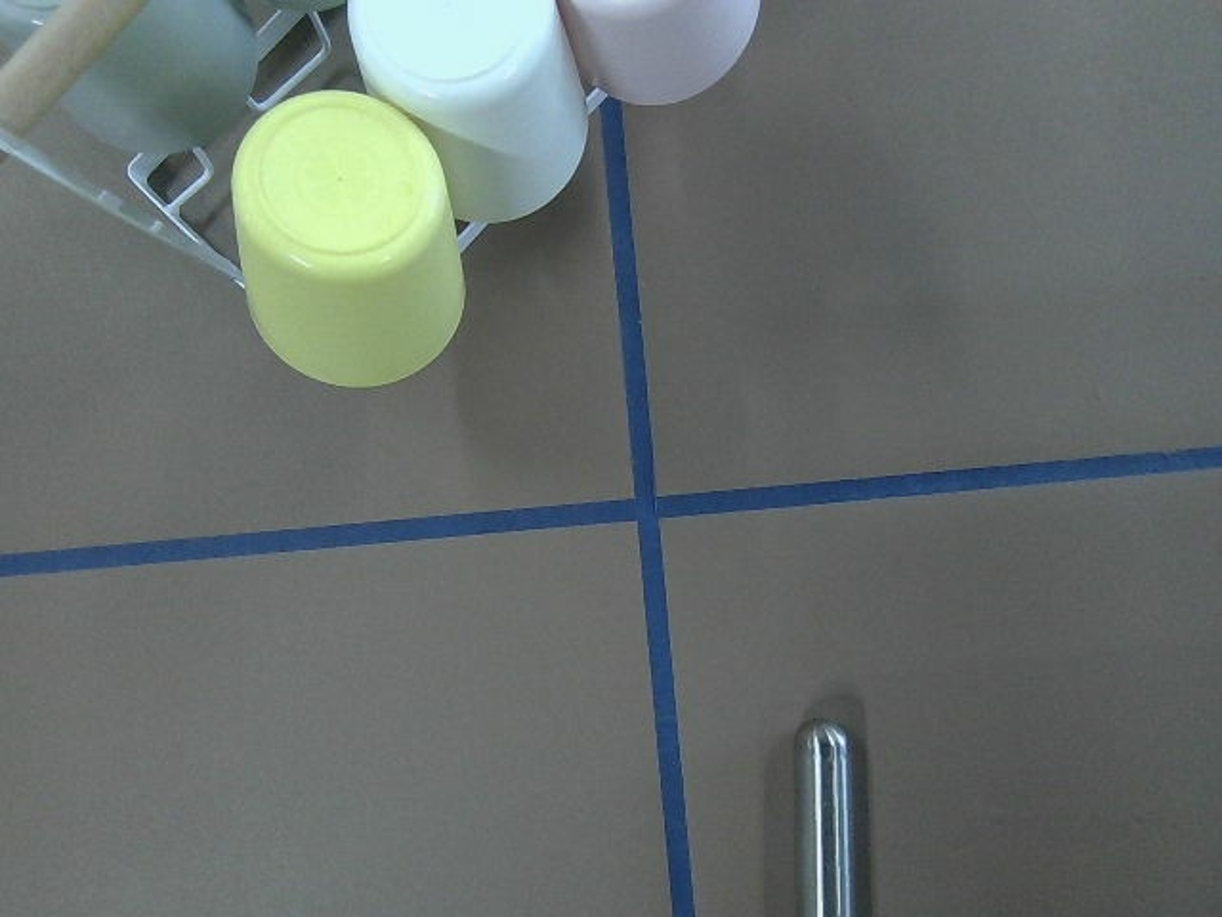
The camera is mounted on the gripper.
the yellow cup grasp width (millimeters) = 61
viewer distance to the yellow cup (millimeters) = 244
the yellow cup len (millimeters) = 96
